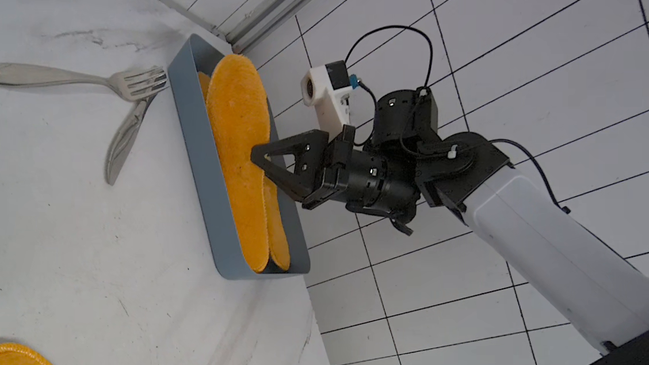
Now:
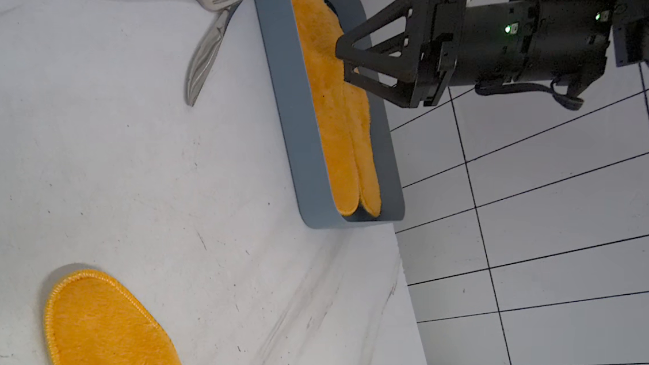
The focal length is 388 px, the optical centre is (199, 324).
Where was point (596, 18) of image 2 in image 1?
moved
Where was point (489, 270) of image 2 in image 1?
[387, 319]
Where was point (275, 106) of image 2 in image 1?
[192, 182]
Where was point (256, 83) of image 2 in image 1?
[173, 162]
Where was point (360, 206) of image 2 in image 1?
[270, 260]
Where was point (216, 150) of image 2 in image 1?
[136, 223]
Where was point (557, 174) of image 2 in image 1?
[429, 239]
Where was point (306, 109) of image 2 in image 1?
[218, 185]
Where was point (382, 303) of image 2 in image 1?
[298, 352]
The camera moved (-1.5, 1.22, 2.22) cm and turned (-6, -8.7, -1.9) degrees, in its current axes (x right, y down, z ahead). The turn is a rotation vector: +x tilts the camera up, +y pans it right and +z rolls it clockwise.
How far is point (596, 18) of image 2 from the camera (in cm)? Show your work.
Match in image 1: it moved, so can't triangulate
Depth by eye ≈ 26.8 cm
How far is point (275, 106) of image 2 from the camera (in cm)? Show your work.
Match in image 1: (192, 182)
Lens distortion: small, but non-square pixels can throw off triangulation
Depth by eye ≈ 39.8 cm
